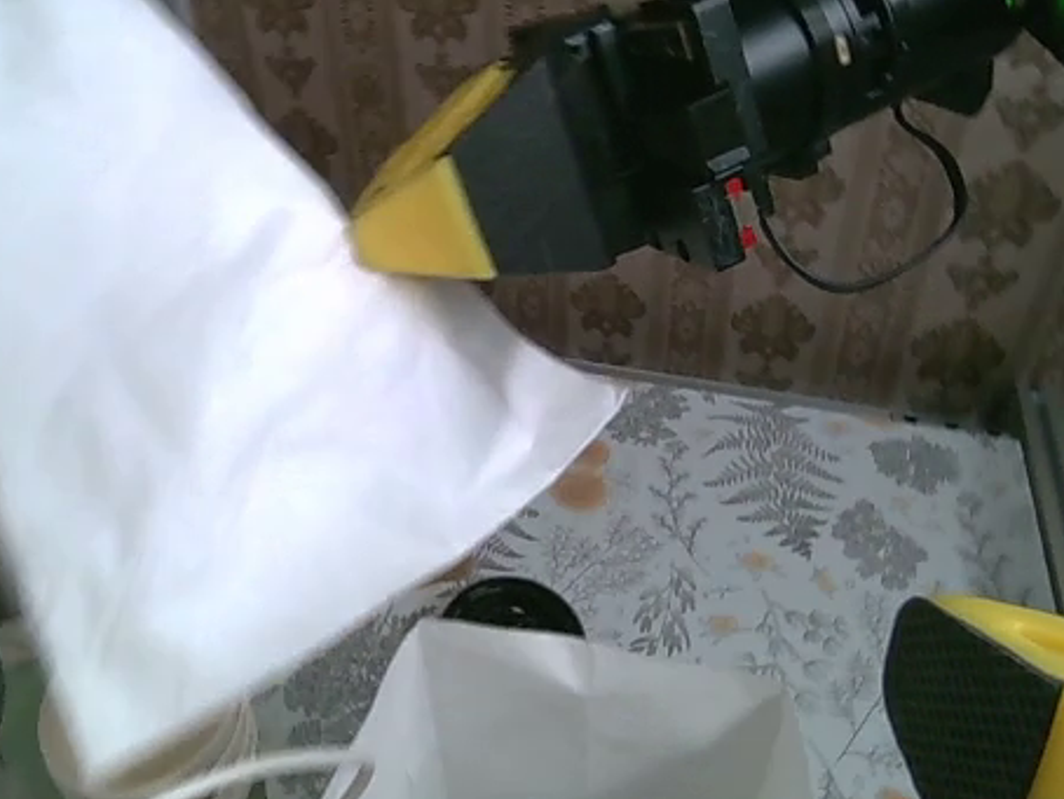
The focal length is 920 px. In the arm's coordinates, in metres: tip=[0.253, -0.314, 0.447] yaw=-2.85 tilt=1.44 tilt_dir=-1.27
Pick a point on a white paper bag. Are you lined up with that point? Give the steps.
White paper bag: pixel (533, 753)
Where the gripper would land if it went straight down: below the picture
Error right in the picture ≈ 0.013 m
Error up in the picture ≈ 0.117 m
Picture right, in the arm's axes = (cos(yaw), sin(yaw)) = (cos(-2.85), sin(-2.85)) = (-0.958, -0.287)
Picture up, in the arm's axes = (-sin(yaw), cos(yaw)) = (0.287, -0.958)
Move = error right * picture right + error up * picture up = 0.013 * (-0.958, -0.287) + 0.117 * (0.287, -0.958) = (0.021, -0.116) m
New position = tip + move = (0.253, -0.314) + (0.021, -0.116) = (0.274, -0.430) m
Length of the move = sqrt(0.021^2 + (-0.116)^2) = 0.118 m
Lined up (within 0.02 m)? 0.118 >= 0.02, so no
